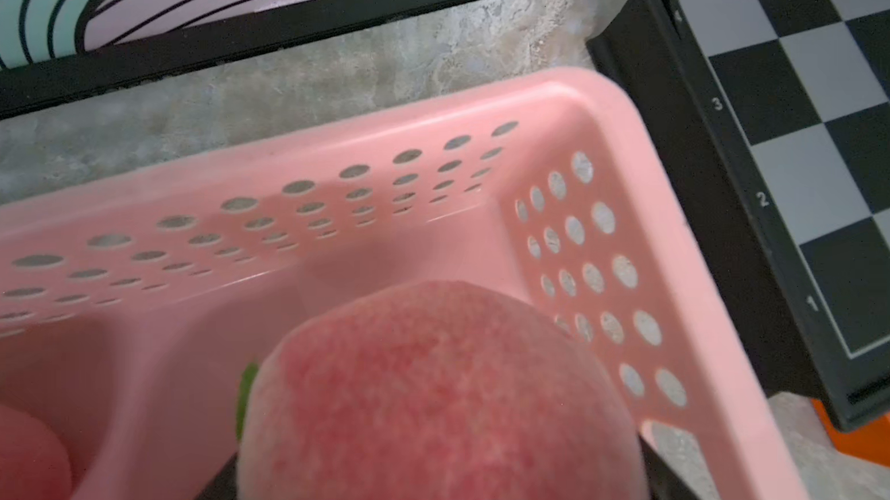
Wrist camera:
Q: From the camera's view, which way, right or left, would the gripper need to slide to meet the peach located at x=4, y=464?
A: Left.
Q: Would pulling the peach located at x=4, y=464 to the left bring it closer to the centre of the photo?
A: No.
